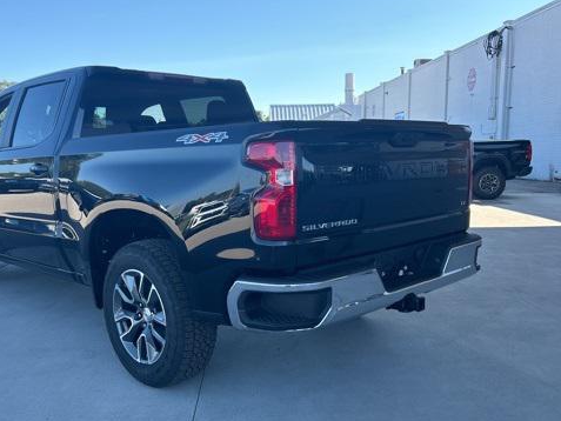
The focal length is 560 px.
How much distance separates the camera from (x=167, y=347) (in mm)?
3215

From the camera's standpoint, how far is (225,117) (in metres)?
5.23

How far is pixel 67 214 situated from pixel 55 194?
0.21 metres

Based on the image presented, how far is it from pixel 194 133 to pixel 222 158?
0.31 m

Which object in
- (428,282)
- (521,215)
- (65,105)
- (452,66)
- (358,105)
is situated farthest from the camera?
(358,105)

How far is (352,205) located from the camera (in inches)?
119

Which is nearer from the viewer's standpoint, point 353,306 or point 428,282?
point 353,306

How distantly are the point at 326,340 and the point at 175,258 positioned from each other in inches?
61.3

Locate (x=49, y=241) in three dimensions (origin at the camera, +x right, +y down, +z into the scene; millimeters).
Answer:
(-1744, 235, 4170)

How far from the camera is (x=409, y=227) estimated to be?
3456 mm

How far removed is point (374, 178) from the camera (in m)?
3.15

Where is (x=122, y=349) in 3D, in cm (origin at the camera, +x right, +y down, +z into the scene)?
(-101, 90, 353)

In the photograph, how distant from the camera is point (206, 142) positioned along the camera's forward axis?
9.68ft

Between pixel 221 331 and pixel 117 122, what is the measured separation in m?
1.85

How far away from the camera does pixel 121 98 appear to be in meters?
4.35

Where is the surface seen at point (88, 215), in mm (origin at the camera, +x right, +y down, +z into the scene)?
(-1268, 35, 3662)

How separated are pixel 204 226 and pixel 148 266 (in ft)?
1.74

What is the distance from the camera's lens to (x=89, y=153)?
366 cm

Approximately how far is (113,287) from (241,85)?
271 cm

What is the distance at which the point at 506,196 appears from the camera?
590 inches

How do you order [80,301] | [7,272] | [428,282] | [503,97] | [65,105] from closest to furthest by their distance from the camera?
[428,282] < [65,105] < [80,301] < [7,272] < [503,97]

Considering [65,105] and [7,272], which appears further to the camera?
[7,272]

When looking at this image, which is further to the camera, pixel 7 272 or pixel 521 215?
pixel 521 215
